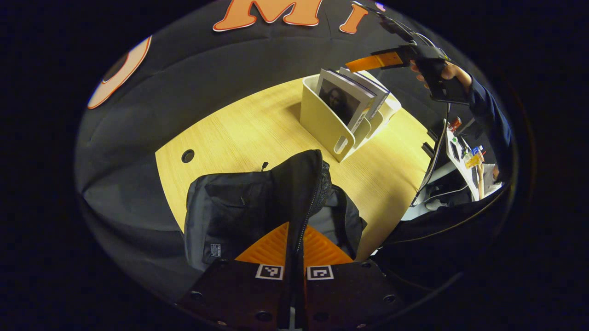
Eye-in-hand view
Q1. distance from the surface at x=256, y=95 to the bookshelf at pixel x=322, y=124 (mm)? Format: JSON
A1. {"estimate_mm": 360}

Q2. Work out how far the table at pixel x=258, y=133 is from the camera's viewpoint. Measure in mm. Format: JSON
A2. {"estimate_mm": 472}

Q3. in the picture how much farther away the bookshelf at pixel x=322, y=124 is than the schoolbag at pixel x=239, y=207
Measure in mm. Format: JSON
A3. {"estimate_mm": 66}

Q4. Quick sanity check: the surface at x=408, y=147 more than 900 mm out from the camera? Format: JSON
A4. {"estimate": false}

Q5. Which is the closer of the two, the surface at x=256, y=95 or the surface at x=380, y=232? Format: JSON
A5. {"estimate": "surface at x=380, y=232"}

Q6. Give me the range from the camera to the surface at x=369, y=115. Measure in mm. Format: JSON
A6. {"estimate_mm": 367}

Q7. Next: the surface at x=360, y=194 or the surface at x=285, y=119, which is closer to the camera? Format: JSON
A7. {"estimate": "surface at x=360, y=194"}

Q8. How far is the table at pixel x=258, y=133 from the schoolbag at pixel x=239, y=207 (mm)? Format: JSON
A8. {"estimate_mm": 281}

